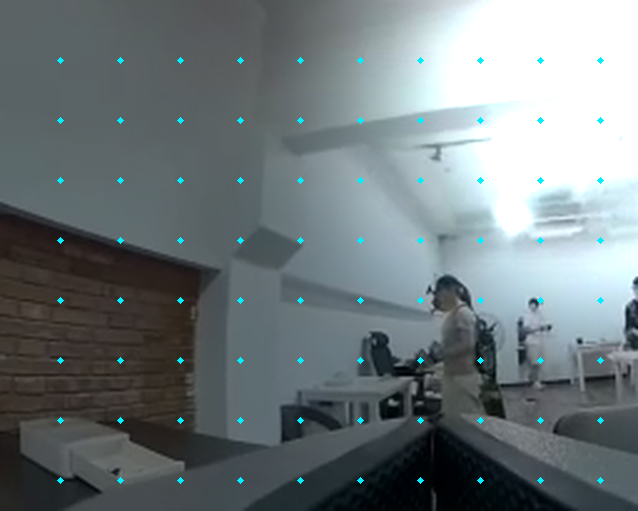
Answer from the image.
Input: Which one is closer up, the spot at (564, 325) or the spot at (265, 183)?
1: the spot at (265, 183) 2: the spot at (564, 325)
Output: 1: the spot at (265, 183)
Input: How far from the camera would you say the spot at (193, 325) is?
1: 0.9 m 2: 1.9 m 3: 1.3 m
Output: 2: 1.9 m
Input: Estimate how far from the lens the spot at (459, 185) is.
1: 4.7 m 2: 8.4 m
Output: 1: 4.7 m
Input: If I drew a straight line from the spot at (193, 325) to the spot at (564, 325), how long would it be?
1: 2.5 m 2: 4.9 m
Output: 2: 4.9 m
